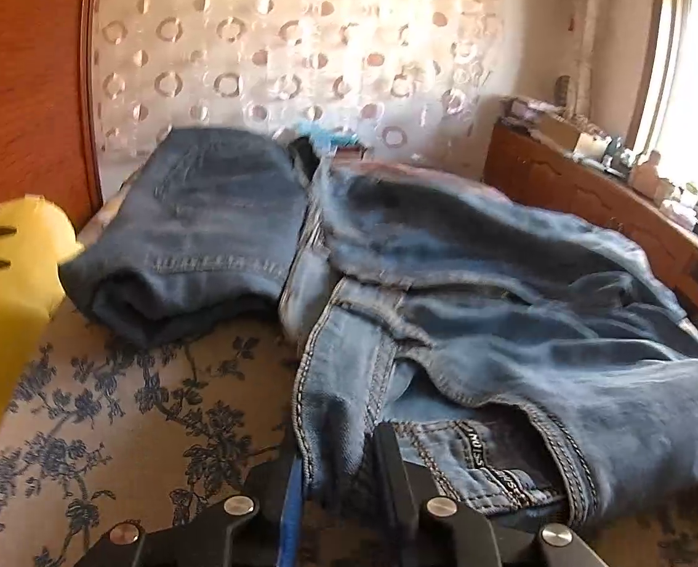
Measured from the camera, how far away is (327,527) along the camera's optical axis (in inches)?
5.16

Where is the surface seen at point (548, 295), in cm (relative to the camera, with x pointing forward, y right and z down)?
(28.4, 16.5, 0.5)

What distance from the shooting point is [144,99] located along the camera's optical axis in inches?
62.41

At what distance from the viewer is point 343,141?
6.197 feet

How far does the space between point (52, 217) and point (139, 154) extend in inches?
61.15

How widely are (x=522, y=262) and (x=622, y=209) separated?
1.393 m

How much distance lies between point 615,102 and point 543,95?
51.1 cm

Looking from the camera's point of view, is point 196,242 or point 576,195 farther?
point 576,195

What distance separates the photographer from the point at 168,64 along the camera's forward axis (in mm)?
1526

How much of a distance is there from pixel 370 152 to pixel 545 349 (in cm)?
196.9

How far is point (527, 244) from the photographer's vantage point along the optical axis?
32.3cm

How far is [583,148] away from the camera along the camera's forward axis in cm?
152.4

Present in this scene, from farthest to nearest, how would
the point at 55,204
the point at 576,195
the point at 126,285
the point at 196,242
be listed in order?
the point at 576,195 → the point at 55,204 → the point at 196,242 → the point at 126,285

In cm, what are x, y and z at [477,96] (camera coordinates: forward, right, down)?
(194.5, 74.3, -111.6)

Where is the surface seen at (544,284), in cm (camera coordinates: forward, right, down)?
(29.3, 16.5, -0.4)

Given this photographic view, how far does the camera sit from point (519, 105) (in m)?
1.875

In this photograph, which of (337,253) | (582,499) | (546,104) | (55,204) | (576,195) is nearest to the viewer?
(582,499)

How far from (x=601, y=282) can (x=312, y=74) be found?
6.102 ft

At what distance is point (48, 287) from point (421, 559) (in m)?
0.593

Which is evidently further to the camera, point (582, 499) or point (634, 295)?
point (634, 295)

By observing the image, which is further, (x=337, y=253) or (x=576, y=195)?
(x=576, y=195)

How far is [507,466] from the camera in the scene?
0.371 feet

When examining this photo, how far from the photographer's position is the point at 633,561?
0.107 metres
